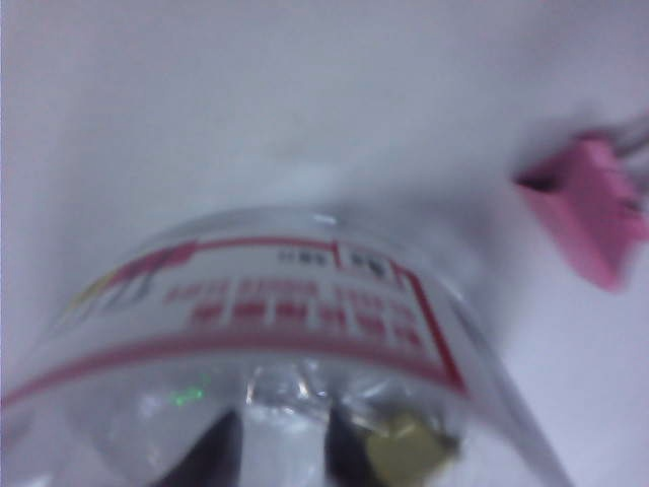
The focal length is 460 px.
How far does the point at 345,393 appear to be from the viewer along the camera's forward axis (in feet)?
0.345

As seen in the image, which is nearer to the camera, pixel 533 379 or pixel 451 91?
pixel 451 91

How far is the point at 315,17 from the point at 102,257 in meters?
0.061

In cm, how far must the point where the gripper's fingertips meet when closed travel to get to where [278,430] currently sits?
1.6

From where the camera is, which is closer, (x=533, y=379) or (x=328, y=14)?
(x=328, y=14)

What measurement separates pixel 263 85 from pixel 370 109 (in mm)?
19

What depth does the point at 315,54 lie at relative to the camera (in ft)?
0.260

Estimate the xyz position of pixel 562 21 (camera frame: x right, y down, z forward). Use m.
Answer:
(0.040, -0.038, 0.080)

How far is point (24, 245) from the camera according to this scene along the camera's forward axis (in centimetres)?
9.0

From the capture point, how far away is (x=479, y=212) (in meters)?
0.092

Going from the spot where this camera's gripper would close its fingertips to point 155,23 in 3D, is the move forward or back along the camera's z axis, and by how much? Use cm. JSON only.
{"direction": "back", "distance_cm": 2.0}

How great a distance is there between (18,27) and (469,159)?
8.1cm

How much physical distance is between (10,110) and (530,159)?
9.4cm

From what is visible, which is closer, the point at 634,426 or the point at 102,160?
the point at 102,160

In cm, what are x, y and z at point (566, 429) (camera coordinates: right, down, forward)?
(6.1, 4.9, 12.0)

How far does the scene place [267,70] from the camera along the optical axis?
8.0cm

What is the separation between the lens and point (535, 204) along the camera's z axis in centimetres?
8.8

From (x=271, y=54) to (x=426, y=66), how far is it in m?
0.027

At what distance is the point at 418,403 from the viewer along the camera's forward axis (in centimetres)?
10.7

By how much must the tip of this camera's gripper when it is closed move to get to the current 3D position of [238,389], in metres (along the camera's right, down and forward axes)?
(-0.012, -0.004, 0.009)

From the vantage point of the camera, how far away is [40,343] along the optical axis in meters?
0.098

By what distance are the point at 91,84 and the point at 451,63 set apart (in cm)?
6.2

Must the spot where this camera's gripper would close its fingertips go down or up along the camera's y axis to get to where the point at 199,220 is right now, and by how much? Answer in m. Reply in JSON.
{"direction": "up", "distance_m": 0.041}

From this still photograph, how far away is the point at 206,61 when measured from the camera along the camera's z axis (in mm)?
79

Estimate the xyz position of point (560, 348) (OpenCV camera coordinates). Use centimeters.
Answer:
(5.4, 2.5, 10.9)
